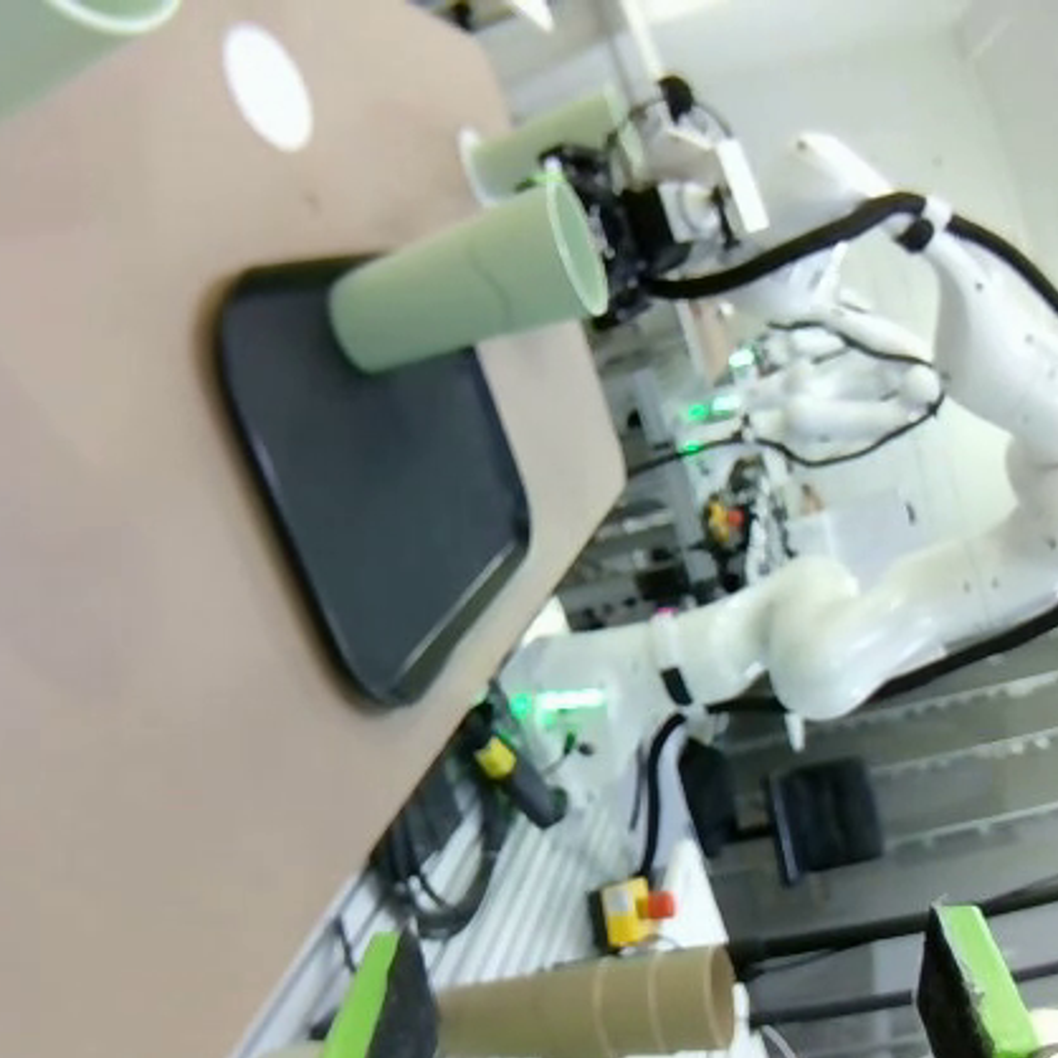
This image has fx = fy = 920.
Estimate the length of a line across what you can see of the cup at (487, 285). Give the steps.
Actual size ≈ 17.3 cm
Edges: (348, 354), (592, 235)
Size in the image = √((592 − 348)² + (354 − 235)²) = 271 px
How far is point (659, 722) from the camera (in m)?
1.095
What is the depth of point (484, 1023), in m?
0.720
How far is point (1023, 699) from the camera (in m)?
4.561
